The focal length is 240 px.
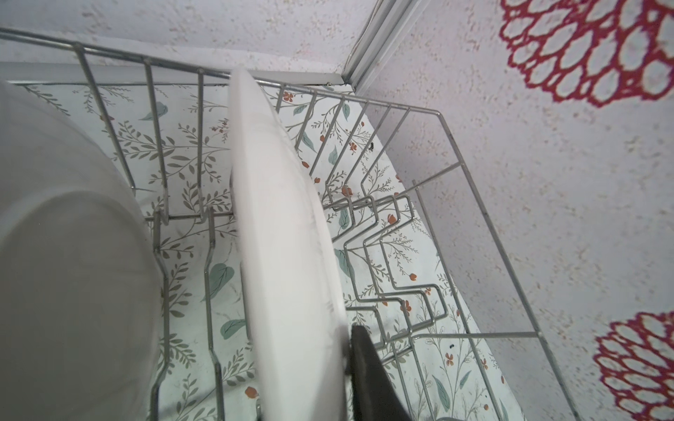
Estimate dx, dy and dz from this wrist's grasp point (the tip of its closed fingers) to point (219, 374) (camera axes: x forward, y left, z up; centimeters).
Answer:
(8.6, 8.7, -7.1)

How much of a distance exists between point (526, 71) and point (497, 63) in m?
0.03

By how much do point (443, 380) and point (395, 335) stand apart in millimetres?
79

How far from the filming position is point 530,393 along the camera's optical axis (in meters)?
0.35

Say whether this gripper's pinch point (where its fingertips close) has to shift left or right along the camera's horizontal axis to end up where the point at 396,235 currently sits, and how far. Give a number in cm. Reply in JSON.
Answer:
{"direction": "right", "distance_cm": 8.4}

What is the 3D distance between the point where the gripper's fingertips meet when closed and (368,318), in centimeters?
17.8

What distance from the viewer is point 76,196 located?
9.1 cm

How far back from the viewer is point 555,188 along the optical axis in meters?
0.27

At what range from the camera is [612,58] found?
219mm

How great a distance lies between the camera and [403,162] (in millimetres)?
424

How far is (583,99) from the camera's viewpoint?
23.9 cm

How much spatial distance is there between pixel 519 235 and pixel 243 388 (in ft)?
1.17

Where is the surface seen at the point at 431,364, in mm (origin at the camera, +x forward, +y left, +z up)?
(270, -111, -171)

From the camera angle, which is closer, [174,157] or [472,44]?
[174,157]

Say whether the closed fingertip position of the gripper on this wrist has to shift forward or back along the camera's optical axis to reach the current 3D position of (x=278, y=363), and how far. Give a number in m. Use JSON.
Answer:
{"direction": "back", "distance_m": 0.046}

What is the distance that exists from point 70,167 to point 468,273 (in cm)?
44.9

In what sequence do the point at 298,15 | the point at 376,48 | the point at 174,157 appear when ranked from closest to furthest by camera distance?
the point at 174,157 → the point at 298,15 → the point at 376,48

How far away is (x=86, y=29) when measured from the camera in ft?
0.74

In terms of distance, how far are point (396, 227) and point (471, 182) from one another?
0.12 metres

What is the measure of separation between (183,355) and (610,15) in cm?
45.3

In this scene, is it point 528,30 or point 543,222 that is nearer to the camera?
point 528,30

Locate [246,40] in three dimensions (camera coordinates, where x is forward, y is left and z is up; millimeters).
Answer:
(306, 115, 202)

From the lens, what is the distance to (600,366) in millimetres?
282

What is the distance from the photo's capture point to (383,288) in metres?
0.28

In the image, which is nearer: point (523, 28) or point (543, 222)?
point (523, 28)

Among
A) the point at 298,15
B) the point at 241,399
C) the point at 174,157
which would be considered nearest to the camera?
the point at 241,399

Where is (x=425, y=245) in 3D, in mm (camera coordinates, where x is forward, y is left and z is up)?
(339, -131, -54)
